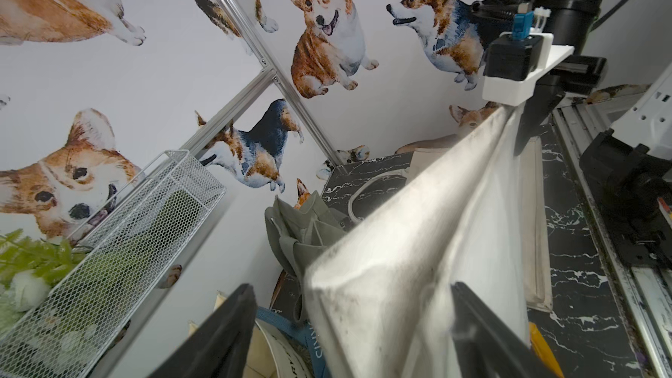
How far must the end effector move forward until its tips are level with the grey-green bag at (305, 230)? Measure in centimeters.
30.6 cm
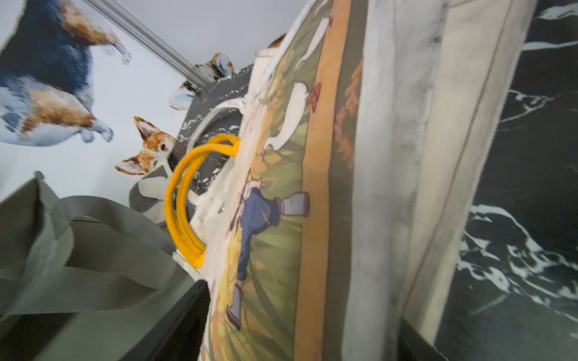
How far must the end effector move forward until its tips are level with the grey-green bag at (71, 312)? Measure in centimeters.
6.8 cm
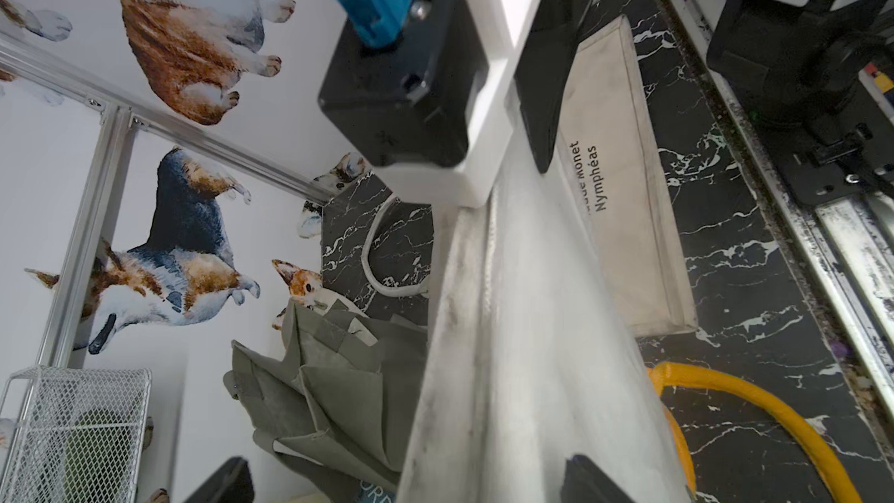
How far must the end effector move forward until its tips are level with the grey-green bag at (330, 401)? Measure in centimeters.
21.8 cm
